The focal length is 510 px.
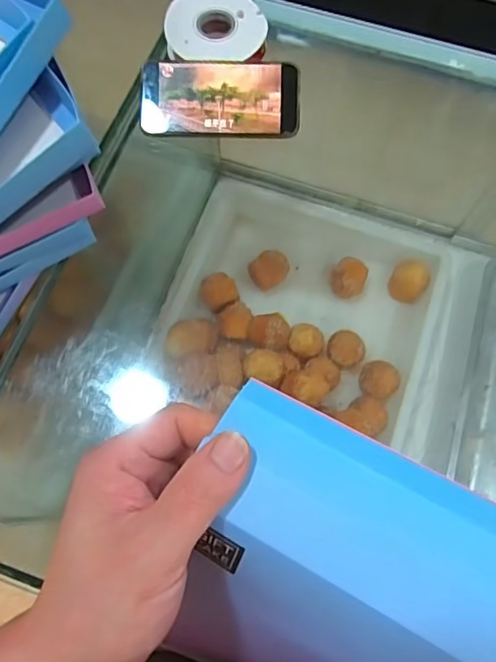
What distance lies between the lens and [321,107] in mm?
1713

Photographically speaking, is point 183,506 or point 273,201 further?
point 273,201

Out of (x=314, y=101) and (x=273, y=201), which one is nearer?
(x=273, y=201)

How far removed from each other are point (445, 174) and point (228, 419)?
62.82 inches

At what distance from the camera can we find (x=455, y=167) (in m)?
1.584

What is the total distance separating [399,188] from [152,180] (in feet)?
3.785

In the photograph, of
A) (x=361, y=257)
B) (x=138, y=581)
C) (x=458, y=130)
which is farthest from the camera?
(x=458, y=130)

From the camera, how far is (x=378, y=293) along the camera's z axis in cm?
83.4

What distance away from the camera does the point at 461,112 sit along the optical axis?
1.550m

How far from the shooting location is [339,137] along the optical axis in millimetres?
1729

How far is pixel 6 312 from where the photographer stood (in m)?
0.447

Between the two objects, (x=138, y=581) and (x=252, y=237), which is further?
(x=252, y=237)

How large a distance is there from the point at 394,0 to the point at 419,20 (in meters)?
0.102

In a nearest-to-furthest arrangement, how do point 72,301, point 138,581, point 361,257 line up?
1. point 138,581
2. point 72,301
3. point 361,257

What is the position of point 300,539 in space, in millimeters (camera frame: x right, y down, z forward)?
(22, 86, 212)

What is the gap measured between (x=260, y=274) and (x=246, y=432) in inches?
23.84

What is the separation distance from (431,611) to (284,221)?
0.717m

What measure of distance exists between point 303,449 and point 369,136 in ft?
5.550

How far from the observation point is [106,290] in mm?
771

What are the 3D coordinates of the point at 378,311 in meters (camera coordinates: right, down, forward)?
(0.213, -0.032, 0.836)

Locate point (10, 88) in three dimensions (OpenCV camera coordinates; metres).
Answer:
(-0.159, -0.163, 0.343)

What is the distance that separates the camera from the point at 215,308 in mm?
801

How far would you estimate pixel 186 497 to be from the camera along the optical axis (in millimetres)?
203
